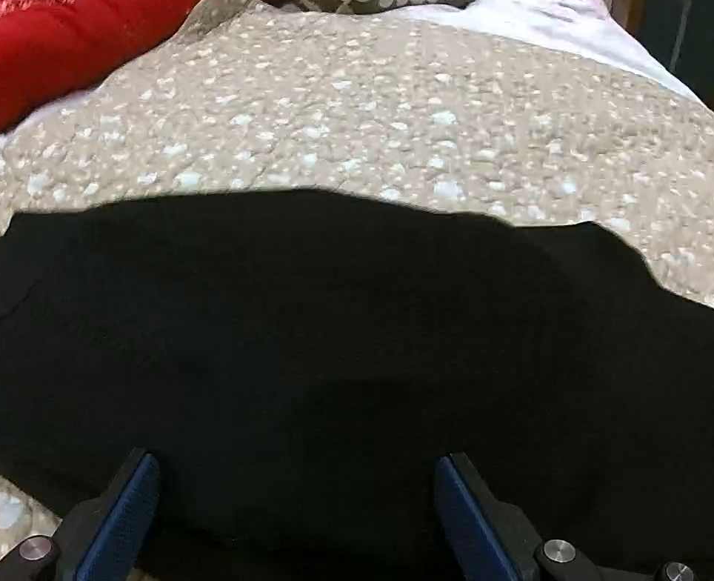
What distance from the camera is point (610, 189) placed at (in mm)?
282

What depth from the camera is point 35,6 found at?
0.316 meters

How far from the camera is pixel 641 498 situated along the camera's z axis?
0.383ft

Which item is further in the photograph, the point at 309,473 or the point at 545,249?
the point at 545,249

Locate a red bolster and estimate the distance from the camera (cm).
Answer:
(7,50), 28.1 cm

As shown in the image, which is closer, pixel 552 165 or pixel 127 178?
pixel 127 178

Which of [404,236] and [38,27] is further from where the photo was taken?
[38,27]

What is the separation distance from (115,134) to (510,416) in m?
0.307

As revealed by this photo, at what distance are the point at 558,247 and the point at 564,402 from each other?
2.96 inches

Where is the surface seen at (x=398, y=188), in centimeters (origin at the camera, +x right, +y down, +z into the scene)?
(2.3, -5.6, 24.8)

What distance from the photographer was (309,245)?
0.516 ft

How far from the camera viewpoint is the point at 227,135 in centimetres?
28.5

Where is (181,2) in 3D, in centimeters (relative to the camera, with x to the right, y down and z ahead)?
(-19.5, -36.0, 44.8)

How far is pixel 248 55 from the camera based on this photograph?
16.78 inches

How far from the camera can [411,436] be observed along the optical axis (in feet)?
0.400

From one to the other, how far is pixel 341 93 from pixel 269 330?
26.9 cm

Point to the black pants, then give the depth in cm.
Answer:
(341, 368), 13.1 cm

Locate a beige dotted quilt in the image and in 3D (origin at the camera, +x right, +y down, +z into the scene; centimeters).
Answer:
[378,109], at (1.9, -13.7, 32.6)

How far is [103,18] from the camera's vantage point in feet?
1.201

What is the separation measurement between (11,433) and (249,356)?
87 millimetres
